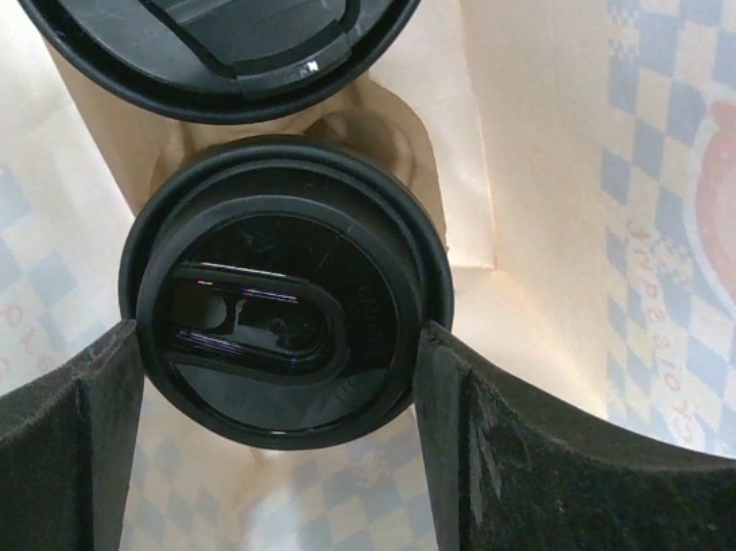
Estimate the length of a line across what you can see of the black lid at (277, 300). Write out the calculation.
Actual size ≈ 7.8 cm
Edges: (213, 430), (351, 155)
Apparent size = √((351 − 213)² + (430 − 155)²) = 308 px
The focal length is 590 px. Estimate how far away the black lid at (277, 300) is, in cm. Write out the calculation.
Depth = focal length × actual size ÷ apparent size = 590 × 7.8 ÷ 308 = 14.9 cm
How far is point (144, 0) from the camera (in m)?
0.119
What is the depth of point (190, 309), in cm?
14.3
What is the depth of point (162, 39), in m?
0.121
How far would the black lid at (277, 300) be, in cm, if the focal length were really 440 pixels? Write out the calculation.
Depth = focal length × actual size ÷ apparent size = 440 × 7.8 ÷ 308 = 11.1 cm
